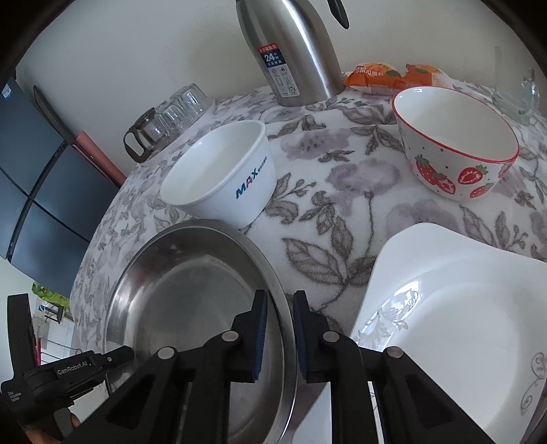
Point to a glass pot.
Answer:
[168, 120]

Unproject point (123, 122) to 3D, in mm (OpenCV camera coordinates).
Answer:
(-696, -540, 647)

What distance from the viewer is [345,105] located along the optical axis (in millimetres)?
242

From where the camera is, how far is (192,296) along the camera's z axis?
0.182m

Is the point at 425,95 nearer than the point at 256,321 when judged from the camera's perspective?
No

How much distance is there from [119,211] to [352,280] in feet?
1.694

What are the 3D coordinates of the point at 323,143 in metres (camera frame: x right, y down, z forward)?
(0.051, -0.108, 0.212)

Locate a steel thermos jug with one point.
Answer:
(291, 51)

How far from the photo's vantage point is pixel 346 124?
0.685ft

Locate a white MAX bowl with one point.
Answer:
(222, 174)

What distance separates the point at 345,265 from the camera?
143mm

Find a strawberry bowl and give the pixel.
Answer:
(458, 143)

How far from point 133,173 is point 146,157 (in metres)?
0.096

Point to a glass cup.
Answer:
(516, 96)

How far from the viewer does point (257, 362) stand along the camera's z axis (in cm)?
7.0

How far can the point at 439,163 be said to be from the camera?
10.0 centimetres

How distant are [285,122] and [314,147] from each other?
0.282 ft

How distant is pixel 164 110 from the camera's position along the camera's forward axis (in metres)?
0.359

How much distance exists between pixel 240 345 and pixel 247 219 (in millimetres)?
129

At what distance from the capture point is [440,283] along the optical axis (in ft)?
0.322

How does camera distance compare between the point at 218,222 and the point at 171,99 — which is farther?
the point at 171,99

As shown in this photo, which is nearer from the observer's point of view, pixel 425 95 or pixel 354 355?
pixel 354 355

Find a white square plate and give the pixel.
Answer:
[455,324]
